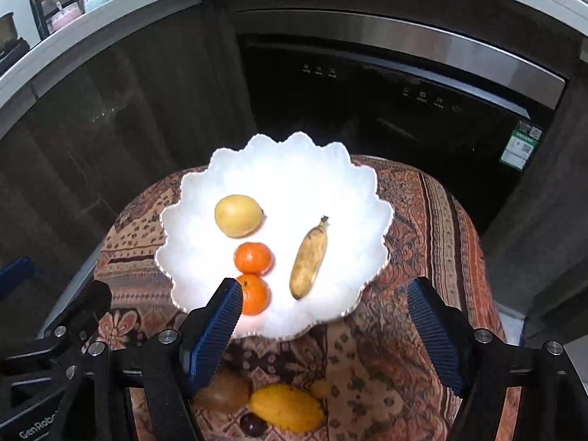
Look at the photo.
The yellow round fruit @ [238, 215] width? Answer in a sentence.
That'd be about 6.0 cm.
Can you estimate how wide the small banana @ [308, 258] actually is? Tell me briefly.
Best guess: 3.3 cm.
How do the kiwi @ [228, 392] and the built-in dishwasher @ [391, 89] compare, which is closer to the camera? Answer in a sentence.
The kiwi sits closer.
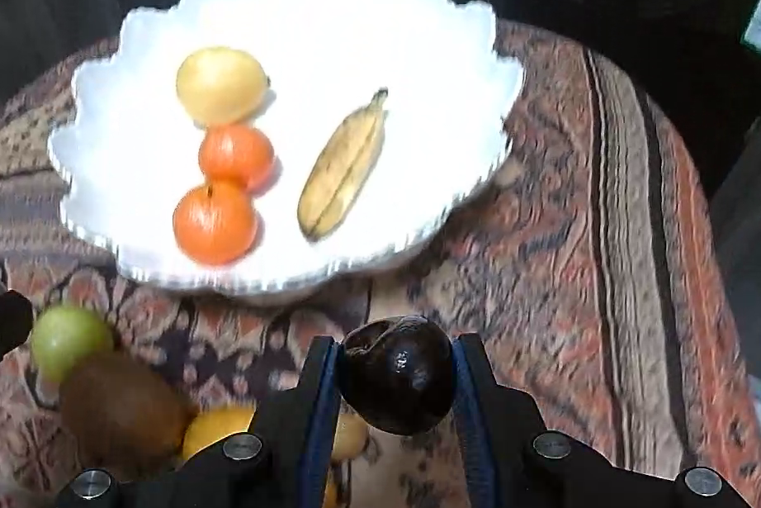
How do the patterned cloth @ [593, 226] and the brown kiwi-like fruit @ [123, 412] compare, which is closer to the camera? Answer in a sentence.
The brown kiwi-like fruit sits closer.
